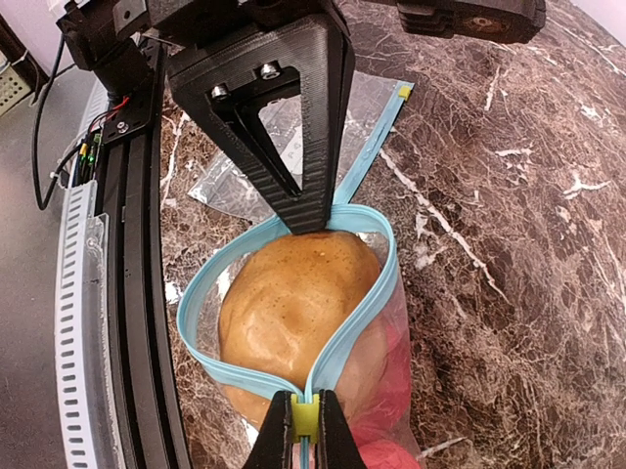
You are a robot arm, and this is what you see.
What is the full left/right, up/down, forward/back move of the jaws toward the bag at (377, 326), in m?
right 0.024; up 0.014; forward 0.021
